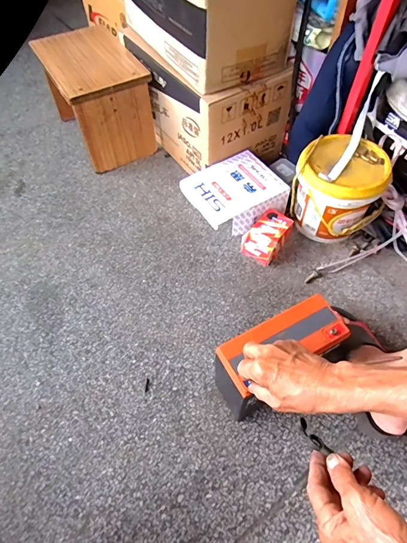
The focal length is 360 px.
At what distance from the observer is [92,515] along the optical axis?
53.4 centimetres

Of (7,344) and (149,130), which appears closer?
(7,344)

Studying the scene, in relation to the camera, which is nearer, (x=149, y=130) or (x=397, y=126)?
(x=397, y=126)

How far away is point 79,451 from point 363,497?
0.45 metres

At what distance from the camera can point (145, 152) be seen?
974 millimetres

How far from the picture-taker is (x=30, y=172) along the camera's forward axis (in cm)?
95.4

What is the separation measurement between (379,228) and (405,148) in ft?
0.55

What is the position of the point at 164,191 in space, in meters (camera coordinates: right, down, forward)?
(-0.098, -0.200, 0.905)

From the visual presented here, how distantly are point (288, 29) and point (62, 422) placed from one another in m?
0.84

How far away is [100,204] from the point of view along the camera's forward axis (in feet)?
2.92

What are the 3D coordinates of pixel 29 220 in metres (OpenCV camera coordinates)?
(-0.416, -0.121, 0.861)

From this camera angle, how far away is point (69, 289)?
756mm

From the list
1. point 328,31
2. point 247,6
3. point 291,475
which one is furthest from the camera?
point 328,31

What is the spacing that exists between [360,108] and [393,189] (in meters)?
0.18

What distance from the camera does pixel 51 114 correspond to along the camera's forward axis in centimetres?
109.4

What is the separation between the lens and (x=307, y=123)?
0.78m

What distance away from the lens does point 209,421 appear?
23.91 inches

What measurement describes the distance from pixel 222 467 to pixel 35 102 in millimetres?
1152

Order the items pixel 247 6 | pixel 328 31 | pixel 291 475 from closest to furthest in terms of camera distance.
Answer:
pixel 291 475
pixel 247 6
pixel 328 31

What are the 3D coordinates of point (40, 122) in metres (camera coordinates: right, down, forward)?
(-0.485, -0.442, 1.073)

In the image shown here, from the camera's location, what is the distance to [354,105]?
0.72 m

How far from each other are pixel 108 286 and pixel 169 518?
1.403 ft

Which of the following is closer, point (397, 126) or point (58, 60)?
point (397, 126)
